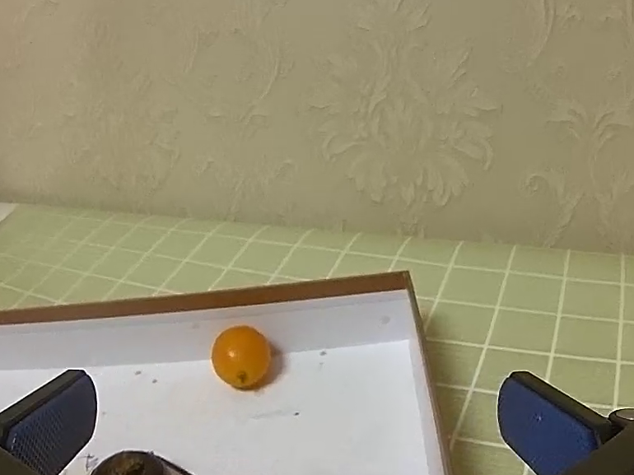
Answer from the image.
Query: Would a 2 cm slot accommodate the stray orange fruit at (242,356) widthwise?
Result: no
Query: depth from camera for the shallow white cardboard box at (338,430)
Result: 28.7 cm
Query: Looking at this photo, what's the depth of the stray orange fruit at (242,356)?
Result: 31.5 cm
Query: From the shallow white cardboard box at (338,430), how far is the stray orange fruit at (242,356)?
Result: 6.4 cm
